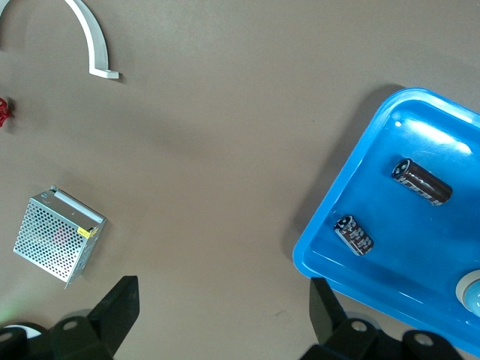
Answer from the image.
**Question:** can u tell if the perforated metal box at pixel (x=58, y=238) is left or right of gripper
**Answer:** left

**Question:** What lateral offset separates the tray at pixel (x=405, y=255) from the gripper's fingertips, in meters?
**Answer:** right 0.231 meters

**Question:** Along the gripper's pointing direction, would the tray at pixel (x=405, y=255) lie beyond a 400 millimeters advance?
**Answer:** no

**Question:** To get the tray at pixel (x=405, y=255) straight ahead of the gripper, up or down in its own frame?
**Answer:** down

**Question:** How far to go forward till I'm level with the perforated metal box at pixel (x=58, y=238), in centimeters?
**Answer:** 25.6 centimeters

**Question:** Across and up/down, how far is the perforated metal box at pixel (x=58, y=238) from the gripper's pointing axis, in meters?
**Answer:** left 0.259 meters, then down 0.041 meters

